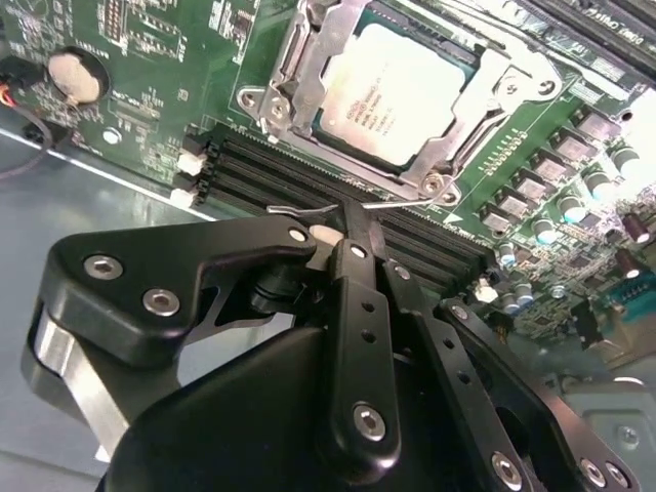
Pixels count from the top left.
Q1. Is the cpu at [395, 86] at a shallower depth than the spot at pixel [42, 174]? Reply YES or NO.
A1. YES

